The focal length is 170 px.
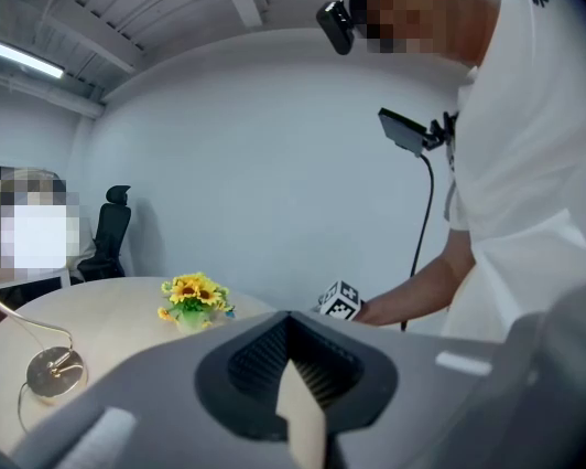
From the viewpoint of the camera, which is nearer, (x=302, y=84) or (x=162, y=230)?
(x=302, y=84)

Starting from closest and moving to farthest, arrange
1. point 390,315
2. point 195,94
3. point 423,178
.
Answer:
point 390,315
point 423,178
point 195,94

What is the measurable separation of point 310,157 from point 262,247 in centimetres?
63.4

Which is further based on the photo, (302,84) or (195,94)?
(195,94)

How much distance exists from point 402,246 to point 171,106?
2181mm

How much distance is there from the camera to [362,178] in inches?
36.57

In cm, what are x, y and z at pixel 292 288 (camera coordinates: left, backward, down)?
(0.0, -103.6, 34.5)

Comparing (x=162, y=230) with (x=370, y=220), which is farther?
(x=162, y=230)

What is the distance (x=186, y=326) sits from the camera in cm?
38.0

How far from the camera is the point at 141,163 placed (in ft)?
3.763

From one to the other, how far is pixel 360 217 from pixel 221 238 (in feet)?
2.952

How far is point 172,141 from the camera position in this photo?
3.531 feet

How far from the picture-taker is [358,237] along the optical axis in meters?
0.963

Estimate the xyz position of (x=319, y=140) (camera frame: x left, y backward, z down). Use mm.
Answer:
(-175, -938, -572)

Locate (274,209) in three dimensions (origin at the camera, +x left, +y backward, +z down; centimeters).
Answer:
(11.1, -100.9, -15.7)

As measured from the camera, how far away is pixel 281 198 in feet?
3.274

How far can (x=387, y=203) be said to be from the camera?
3.036 feet

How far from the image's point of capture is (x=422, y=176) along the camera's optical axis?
0.878 metres

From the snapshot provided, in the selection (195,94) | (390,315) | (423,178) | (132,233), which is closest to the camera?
(390,315)

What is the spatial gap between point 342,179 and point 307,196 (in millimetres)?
228

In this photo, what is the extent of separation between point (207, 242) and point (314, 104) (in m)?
1.193

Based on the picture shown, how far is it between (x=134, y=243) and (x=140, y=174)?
0.681 metres

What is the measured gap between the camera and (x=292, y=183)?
982 millimetres
